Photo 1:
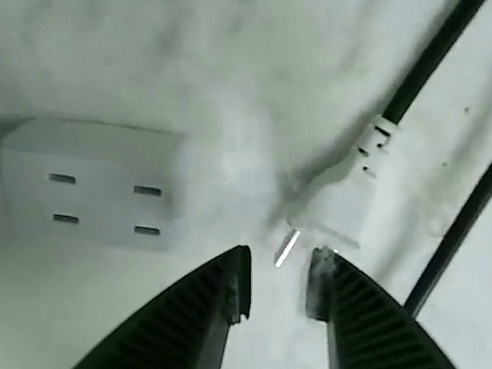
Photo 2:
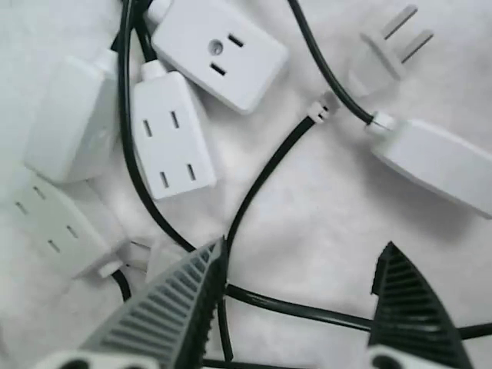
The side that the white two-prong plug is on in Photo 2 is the right.
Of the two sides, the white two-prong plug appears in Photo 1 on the right.
